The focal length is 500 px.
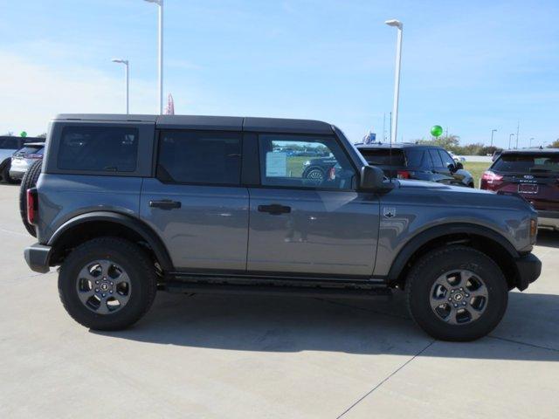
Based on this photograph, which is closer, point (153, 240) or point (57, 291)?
point (153, 240)

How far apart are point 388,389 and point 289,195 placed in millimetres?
1691

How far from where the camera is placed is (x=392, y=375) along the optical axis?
11.6ft

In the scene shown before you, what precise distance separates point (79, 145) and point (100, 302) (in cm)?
136

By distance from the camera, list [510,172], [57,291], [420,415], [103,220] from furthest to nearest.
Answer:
[510,172], [57,291], [103,220], [420,415]

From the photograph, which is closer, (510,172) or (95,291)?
(95,291)

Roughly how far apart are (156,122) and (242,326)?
6.38 ft

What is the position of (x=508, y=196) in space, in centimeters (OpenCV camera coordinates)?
(197, -11, 431)

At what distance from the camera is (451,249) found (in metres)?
4.16

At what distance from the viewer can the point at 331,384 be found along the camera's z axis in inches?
134

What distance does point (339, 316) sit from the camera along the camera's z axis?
4.81 m

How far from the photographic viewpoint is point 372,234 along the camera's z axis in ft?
13.6

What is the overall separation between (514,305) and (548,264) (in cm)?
219

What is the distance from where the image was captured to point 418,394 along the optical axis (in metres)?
3.27

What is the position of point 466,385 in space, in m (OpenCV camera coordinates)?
(1.28, 1.20, 3.41)

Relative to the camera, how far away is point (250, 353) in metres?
3.90

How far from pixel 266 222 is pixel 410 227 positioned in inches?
46.7

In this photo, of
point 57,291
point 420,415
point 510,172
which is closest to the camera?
point 420,415

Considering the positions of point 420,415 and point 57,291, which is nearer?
point 420,415

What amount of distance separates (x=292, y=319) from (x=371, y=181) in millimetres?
1544

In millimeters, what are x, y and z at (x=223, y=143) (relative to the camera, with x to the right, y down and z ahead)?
(-483, -565, 4289)

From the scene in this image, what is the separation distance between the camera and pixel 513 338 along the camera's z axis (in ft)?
14.2

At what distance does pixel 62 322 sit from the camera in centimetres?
446
